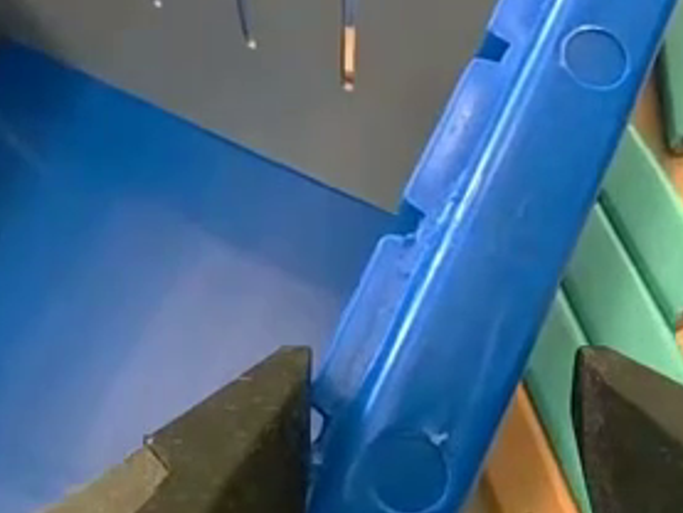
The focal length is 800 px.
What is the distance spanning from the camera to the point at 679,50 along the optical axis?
0.925 ft

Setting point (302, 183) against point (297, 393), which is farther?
point (302, 183)

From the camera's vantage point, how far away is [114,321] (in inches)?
11.16

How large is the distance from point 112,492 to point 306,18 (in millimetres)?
154

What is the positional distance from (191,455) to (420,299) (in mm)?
40

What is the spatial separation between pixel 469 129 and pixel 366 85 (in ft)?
0.34

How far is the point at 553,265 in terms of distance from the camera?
0.10m

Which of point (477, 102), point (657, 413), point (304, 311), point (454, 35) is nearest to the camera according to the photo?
point (657, 413)

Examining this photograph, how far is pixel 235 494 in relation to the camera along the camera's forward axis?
6.8 centimetres

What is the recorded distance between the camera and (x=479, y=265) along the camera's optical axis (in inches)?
4.05

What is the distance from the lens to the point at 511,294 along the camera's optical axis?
0.10m

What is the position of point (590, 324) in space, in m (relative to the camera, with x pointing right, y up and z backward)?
(0.082, -0.022, -0.260)

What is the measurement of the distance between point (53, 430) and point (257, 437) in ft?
0.73

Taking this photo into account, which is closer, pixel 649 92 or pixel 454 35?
pixel 454 35

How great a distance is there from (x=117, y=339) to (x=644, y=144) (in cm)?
20.0

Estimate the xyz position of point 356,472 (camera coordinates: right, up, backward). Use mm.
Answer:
(2, -25, -94)

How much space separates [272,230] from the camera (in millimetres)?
284

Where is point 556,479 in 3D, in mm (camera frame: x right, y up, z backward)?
(66, -68, -243)

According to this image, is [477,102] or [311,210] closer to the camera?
[477,102]

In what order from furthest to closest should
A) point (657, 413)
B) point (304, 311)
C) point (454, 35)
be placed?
point (304, 311)
point (454, 35)
point (657, 413)

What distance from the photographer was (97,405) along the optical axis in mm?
276

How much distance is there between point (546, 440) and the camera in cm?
24.9

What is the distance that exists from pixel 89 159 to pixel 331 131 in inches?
4.15
